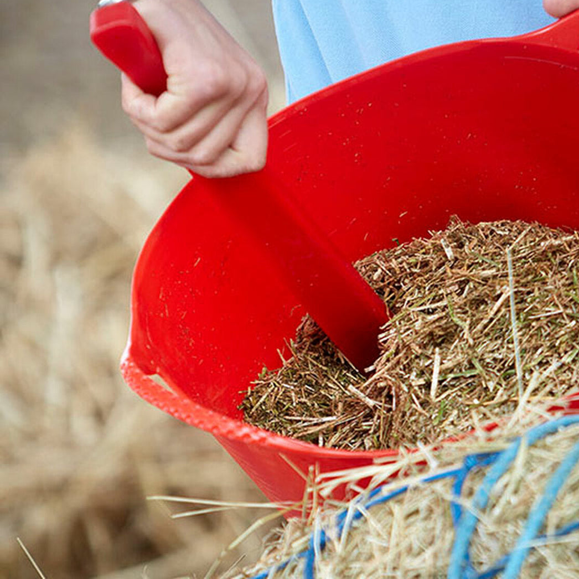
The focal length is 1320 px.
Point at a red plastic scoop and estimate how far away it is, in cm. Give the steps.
Position in the image: (262, 210)
Edges: (97, 10), (376, 356)
Size in pixels = sqrt((376 - 97)^2 + (356 - 10)^2) = 444 px
Physical size: about 28.4 cm
Distance from the camera = focal length * physical size / size in pixels = 1320 * 28.4 / 444 = 84.4 cm
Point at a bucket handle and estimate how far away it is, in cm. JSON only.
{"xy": [562, 32], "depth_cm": 86.0}
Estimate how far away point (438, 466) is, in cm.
65.0
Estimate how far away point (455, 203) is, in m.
1.01
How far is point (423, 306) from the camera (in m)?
0.91
